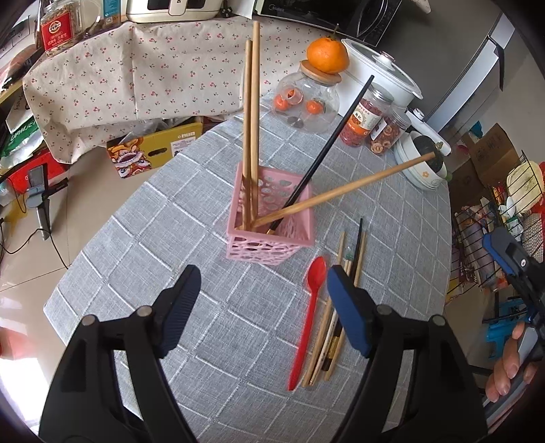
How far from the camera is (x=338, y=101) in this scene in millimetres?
375

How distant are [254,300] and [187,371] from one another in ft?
0.413

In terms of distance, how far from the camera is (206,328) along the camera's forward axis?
0.698ft

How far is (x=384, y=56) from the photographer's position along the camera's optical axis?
1.075 feet

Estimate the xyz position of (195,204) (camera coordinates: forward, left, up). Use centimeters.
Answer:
(27.7, 9.3, 1.4)

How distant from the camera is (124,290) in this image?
0.204 meters

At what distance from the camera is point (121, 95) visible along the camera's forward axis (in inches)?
13.92

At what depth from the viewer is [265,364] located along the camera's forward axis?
8.19 inches

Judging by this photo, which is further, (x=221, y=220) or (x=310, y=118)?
(x=310, y=118)

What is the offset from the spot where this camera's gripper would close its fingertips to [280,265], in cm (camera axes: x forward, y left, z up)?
(13.9, -2.3, -3.2)

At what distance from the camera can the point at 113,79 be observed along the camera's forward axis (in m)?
0.307

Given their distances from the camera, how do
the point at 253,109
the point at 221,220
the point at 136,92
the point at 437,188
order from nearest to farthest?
the point at 253,109 → the point at 221,220 → the point at 136,92 → the point at 437,188

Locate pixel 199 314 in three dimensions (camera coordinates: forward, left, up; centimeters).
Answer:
(21.9, 7.4, -11.7)

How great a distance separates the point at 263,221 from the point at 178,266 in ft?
0.390

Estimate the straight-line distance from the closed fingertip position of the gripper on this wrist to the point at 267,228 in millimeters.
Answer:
114

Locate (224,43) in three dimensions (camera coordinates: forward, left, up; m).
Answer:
(0.370, 0.092, 0.407)

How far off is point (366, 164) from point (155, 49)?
1.775ft

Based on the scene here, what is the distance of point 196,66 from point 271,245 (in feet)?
1.586

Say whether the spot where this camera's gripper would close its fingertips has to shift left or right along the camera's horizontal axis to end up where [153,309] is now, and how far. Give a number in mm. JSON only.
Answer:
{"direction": "left", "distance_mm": 44}

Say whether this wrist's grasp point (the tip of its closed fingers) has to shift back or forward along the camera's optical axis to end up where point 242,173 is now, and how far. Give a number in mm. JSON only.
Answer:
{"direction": "forward", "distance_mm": 65}

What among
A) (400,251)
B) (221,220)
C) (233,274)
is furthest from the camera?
(400,251)

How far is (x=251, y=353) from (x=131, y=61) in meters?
0.586

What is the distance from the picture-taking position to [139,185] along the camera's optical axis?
1.763 feet

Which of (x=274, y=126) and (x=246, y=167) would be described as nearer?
(x=246, y=167)

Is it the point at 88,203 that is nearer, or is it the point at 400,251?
the point at 400,251

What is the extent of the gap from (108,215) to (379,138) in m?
0.733

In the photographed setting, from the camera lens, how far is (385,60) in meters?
0.332
